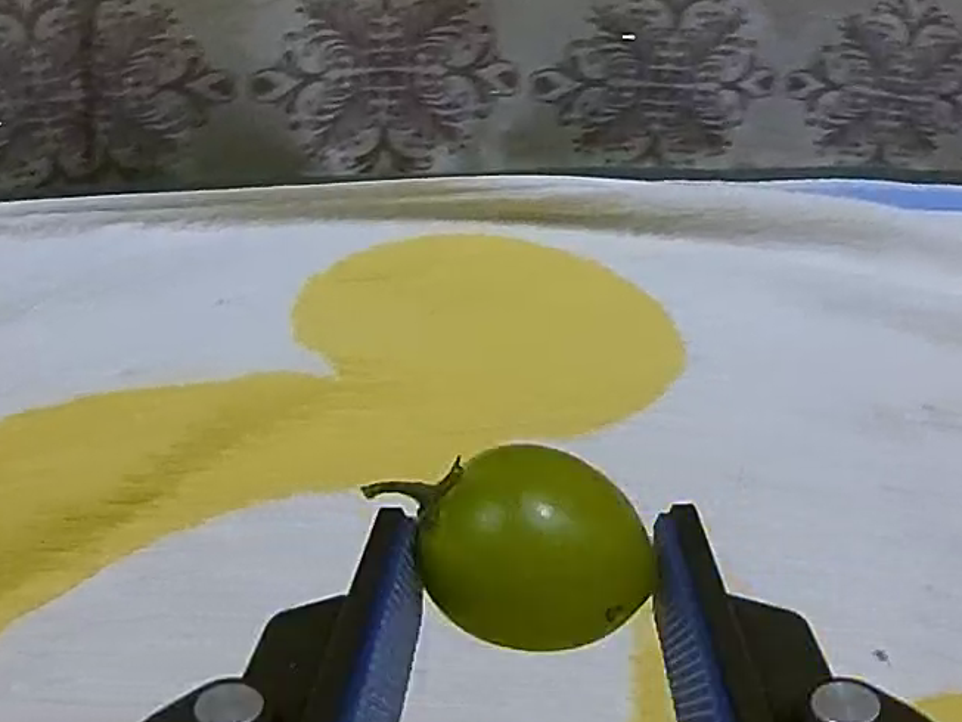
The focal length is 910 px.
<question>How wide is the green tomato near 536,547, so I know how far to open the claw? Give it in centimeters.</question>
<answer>3.1 cm.</answer>
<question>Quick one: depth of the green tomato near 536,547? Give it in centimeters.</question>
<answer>11.1 cm.</answer>
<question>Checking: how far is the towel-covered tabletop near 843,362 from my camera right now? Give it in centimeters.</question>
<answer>35.5 cm.</answer>
